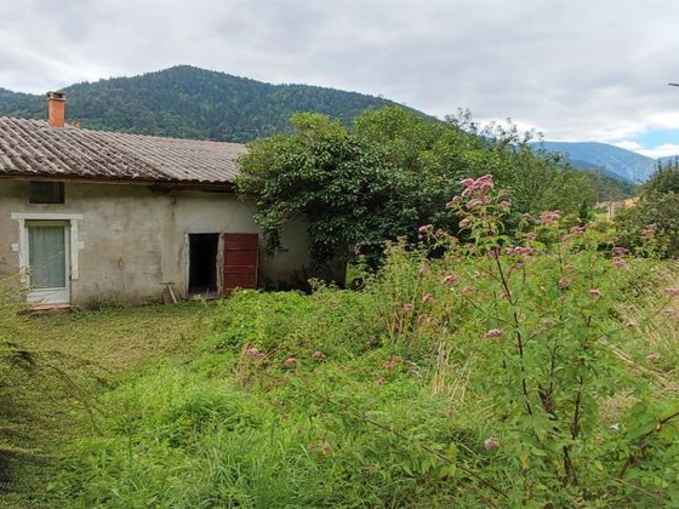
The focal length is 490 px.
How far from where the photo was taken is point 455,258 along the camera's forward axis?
5206 mm

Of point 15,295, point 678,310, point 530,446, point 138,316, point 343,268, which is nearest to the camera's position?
point 530,446

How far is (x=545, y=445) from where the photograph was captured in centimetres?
213

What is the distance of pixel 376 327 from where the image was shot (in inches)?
226

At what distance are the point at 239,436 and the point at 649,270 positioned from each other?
4.55 m

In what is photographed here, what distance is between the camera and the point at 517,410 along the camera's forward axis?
2133 mm

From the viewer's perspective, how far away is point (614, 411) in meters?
3.14

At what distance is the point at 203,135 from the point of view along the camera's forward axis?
28.2 meters

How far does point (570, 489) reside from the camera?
216 centimetres

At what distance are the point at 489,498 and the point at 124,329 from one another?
7045 mm

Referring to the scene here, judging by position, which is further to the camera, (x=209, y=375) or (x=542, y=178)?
(x=542, y=178)

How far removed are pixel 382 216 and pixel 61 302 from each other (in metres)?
6.34

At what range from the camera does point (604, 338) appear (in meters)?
2.45

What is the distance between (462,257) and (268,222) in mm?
6783

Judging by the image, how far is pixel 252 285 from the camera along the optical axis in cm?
1098

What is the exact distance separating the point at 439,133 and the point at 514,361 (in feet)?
32.6

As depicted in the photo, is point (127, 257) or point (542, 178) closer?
point (127, 257)

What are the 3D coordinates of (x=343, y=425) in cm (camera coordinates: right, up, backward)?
(2, -82, -236)

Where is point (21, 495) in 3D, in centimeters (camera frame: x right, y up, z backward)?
(-168, -127, -255)

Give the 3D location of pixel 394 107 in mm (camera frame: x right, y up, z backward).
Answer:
(1251, 3375, -11359)

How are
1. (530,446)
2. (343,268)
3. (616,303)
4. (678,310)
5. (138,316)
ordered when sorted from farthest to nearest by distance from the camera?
(343,268), (138,316), (678,310), (616,303), (530,446)

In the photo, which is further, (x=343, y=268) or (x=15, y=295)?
(x=343, y=268)

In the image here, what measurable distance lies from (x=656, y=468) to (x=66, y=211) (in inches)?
374
